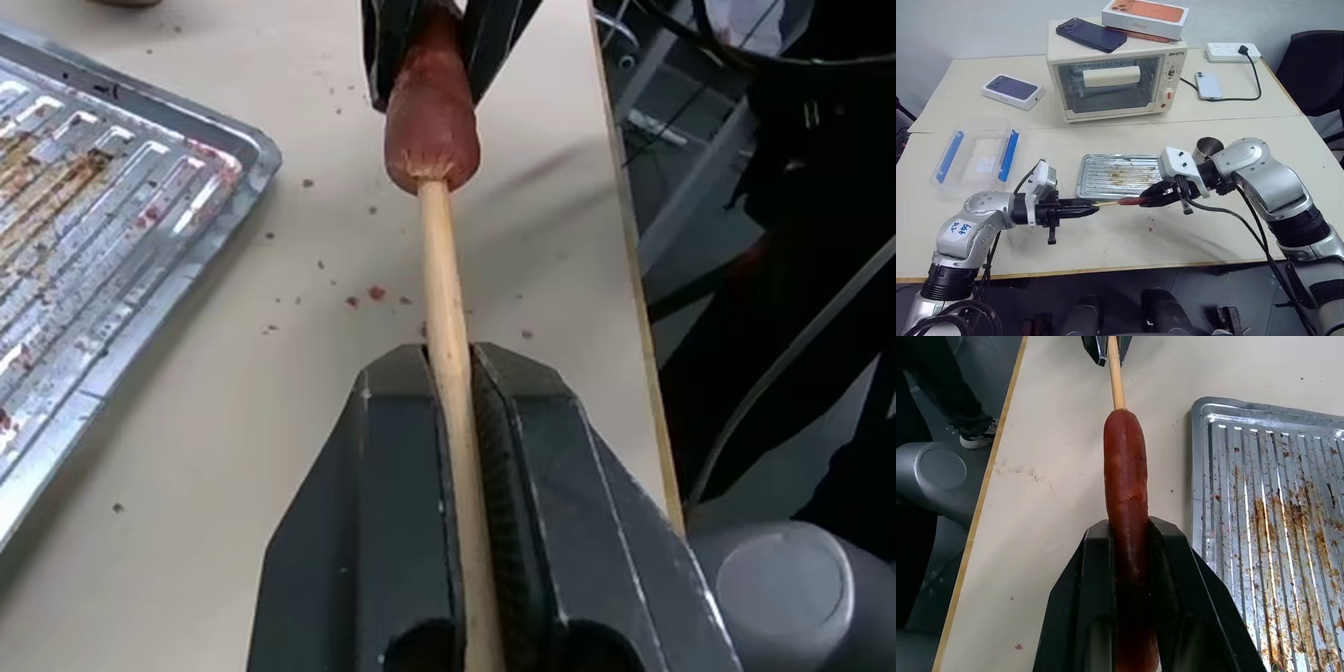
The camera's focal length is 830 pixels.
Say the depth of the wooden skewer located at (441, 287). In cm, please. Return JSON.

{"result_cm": 11.2}

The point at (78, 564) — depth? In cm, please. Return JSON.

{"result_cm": 16.1}

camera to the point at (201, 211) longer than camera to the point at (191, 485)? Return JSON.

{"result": true}

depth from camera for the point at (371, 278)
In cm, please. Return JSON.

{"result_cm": 25.8}

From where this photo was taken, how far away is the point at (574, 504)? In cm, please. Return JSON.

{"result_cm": 6.8}

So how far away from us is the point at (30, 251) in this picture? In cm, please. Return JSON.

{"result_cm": 21.4}

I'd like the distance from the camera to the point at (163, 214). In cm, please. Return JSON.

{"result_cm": 24.3}

